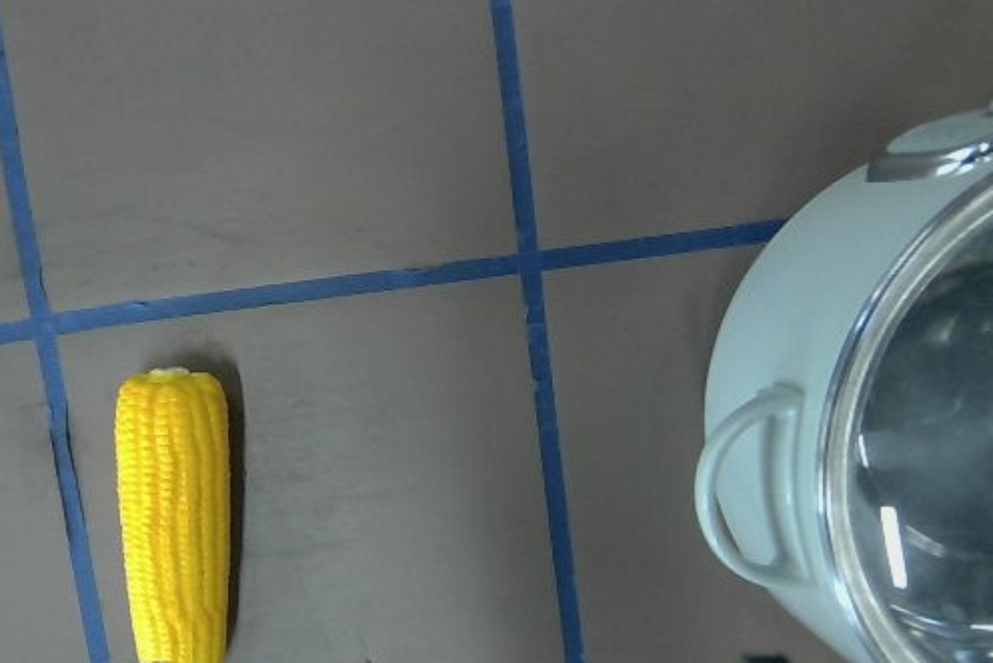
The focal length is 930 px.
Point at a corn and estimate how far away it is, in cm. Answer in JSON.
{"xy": [171, 411], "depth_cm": 41.6}
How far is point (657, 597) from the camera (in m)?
0.465
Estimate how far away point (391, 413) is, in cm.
45.8
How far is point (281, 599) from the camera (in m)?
0.471
